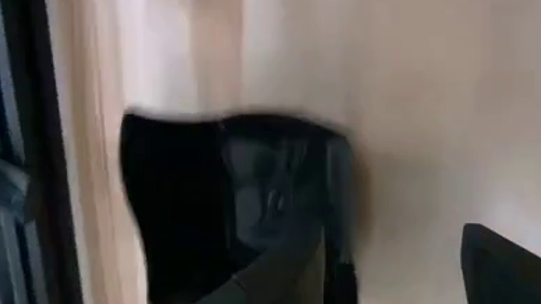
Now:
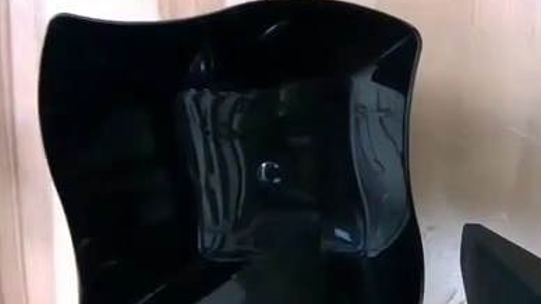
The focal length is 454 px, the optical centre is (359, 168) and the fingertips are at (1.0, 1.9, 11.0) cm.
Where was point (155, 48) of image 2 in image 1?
[193, 137]
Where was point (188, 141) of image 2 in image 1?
[224, 181]
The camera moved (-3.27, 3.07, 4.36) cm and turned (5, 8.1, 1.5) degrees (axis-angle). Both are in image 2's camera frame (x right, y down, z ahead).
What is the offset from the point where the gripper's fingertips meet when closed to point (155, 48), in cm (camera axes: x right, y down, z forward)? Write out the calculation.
In image 1: (193, 137)
Lens distortion: small
With the camera's turn undone = (193, 137) rotated by (-5, -8.1, -1.5) degrees = (116, 182)
Parallax in y = 182 − 48 = 134 px
Pixels from centre = 182 − 168 = 14 px
Depth = (focal length × move down − pixels from centre × move ahead) / parallax = (454 × 3.07 − 14 × 4.36) / 134 = (1393.78 − 61.04) / 134 = 1332.74 / 134 = 9.9 cm
Right of the camera = (x − centre x) × depth / focal length = (155 − 359) × 9.9 / 454 = -4.4 cm
Down from the camera = (y − centre y) × depth / focal length = (48 − 168) × 9.9 / 454 = -2.6 cm
Offset = (right, down, depth) − fingertips = (-4.4, -2.6, 9.9) − (1.0, 1.9, 11.0) = (-5.4, -4.5, -1.1) cm
Between the fingers? no
